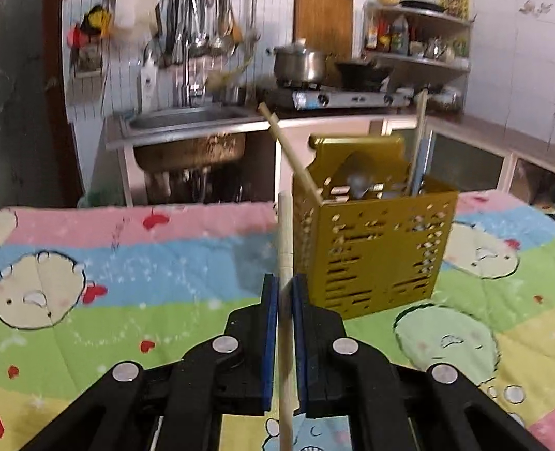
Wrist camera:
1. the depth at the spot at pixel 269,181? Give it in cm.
approximately 128.8 cm
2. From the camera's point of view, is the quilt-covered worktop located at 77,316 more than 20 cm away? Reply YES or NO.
YES
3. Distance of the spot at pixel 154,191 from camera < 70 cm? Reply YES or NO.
NO
